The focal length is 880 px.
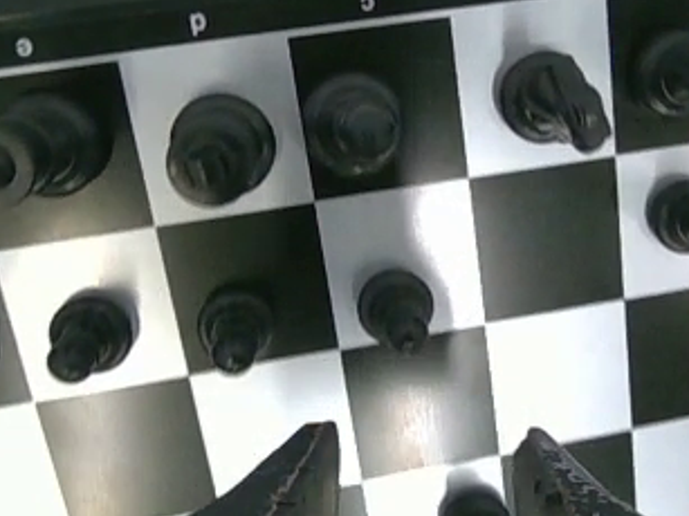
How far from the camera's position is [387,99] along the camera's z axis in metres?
0.17

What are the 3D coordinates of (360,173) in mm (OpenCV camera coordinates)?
(3, -16, 175)

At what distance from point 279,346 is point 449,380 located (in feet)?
0.12

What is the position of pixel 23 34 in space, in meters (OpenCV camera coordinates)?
(-0.058, -0.040, 0.169)

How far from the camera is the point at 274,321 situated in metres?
0.18

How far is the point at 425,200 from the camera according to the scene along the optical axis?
0.18m

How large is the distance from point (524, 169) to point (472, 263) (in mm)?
22

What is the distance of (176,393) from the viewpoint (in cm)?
18.5

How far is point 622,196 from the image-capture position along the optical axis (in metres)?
0.18

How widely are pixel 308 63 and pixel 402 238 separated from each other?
0.128 feet

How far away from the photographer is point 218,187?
0.13 m

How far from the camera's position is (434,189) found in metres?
0.18

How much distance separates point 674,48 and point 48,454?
15.2 centimetres

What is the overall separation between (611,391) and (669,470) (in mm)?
26

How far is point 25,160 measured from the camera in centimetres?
13.7

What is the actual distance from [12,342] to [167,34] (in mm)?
68

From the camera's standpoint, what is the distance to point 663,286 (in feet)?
0.61

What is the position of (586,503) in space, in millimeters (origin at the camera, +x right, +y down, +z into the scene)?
(29, 29, 100)
